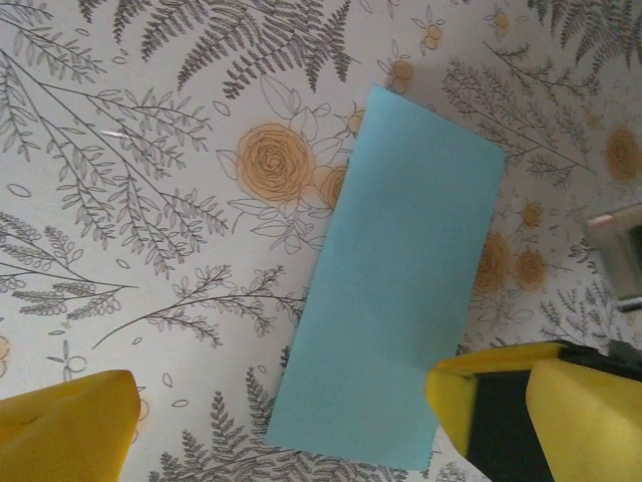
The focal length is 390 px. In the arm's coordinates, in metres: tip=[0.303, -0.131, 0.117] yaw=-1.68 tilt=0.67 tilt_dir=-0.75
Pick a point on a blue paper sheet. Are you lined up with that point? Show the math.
Blue paper sheet: pixel (384, 315)
Where the gripper would land, going straight down: (238, 328)
Offset right in the image ~ 0.077 m
Offset up in the image ~ 0.002 m
Image right, in the arm's axes = (cos(yaw), sin(yaw)) = (cos(-1.68), sin(-1.68)) = (-0.109, -0.994)
Image up, in the arm's axes = (-sin(yaw), cos(yaw)) = (0.994, -0.109)
Move = offset right * image right + offset up * image up = 0.077 * (-0.109, -0.994) + 0.002 * (0.994, -0.109) = (-0.006, -0.077) m
Target = tip + move = (0.303, -0.131) + (-0.006, -0.077) = (0.297, -0.208) m
Distance to move = sqrt((-0.006)**2 + (-0.077)**2) = 0.077 m
Lined up (within 0.02 m)? 0.077 >= 0.02, so no
